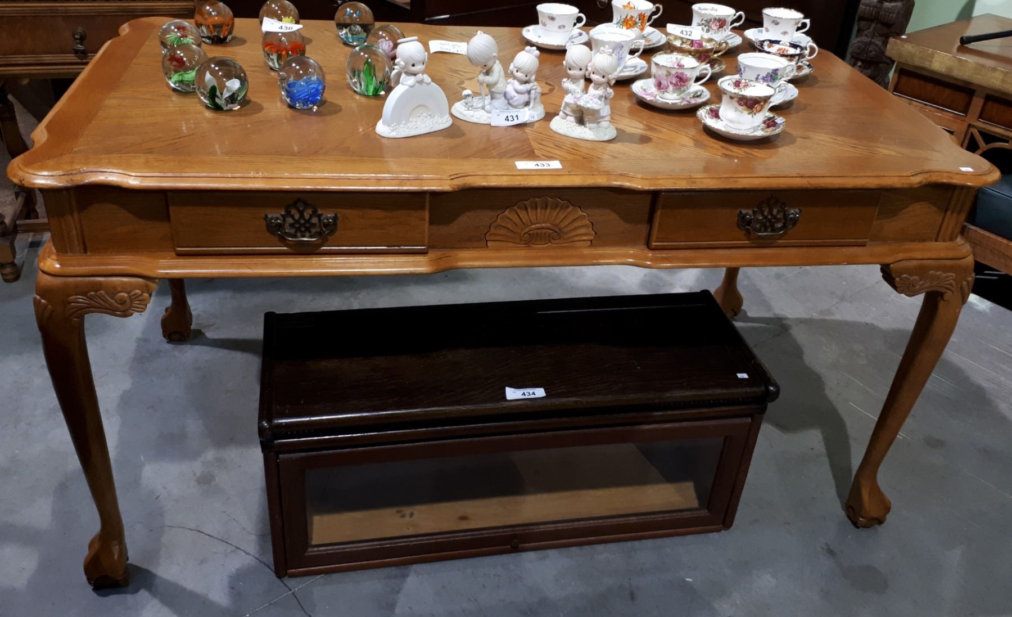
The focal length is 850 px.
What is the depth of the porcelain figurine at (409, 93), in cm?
133.4
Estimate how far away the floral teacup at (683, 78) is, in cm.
150.3
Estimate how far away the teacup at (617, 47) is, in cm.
156.1
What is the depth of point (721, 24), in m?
1.735
